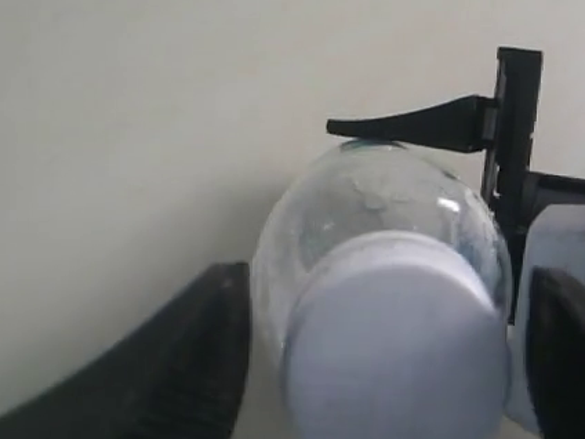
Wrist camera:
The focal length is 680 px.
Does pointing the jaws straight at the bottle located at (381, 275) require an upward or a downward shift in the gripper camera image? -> The answer is up.
